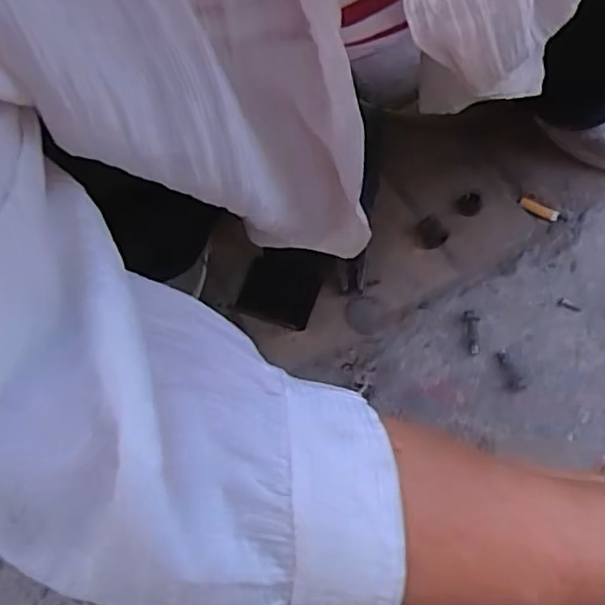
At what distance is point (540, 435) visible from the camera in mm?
493

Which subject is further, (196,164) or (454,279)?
(454,279)

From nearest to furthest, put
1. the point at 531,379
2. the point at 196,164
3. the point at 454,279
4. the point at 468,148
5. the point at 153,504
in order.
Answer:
the point at 153,504
the point at 196,164
the point at 531,379
the point at 454,279
the point at 468,148

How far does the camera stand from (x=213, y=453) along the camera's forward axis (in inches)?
6.77

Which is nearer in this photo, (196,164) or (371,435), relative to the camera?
(371,435)

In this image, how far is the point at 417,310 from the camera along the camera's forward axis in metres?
0.550

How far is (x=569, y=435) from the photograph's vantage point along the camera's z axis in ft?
1.608

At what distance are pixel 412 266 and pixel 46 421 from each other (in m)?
0.446

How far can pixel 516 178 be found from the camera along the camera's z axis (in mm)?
612

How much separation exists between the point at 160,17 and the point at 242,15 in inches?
1.37

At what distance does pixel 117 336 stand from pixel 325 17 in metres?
0.120

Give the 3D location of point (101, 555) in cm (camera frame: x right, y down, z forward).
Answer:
(-5.5, 6.9, 16.9)

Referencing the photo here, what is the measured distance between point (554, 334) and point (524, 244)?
9.5 cm

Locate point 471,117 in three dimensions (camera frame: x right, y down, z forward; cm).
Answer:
(18.0, -19.7, 65.7)

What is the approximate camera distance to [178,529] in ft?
0.525

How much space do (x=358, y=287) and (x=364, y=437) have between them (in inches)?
14.61

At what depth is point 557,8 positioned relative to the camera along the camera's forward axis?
0.851 feet

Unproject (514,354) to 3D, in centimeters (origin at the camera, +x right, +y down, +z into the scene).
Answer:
(17.9, 4.4, 52.1)

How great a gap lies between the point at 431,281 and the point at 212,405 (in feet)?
1.361

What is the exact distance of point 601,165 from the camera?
601 millimetres

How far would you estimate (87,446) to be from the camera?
0.169m

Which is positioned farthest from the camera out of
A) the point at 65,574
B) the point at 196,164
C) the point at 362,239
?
the point at 362,239

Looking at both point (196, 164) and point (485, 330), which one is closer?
point (196, 164)
